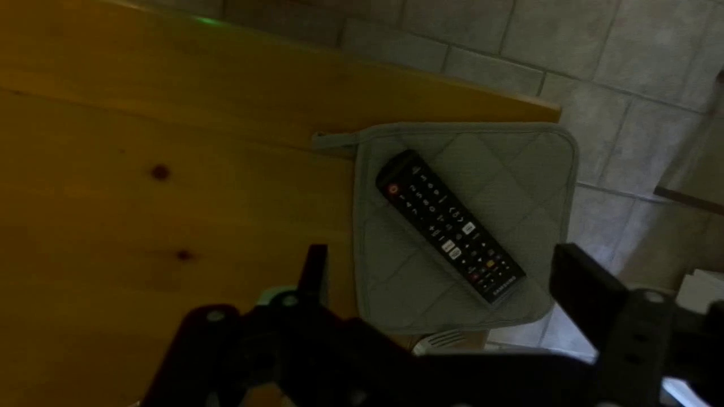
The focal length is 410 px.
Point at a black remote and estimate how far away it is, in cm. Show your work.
Position in the image: (453, 231)
Edges: (429, 243), (467, 209)
Apparent size = sqrt((467 - 429)**2 + (243 - 209)**2) = 51 px
Physical size ~ 4.6 cm
Depth = focal length * physical size / apparent size = 410 * 4.6 / 51 = 37.0 cm
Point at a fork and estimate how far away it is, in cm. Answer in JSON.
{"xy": [441, 340], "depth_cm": 43.4}
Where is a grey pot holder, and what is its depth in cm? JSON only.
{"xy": [521, 169], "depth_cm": 39.2}
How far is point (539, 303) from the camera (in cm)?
43.5
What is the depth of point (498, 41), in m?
1.252
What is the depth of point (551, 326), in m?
1.521
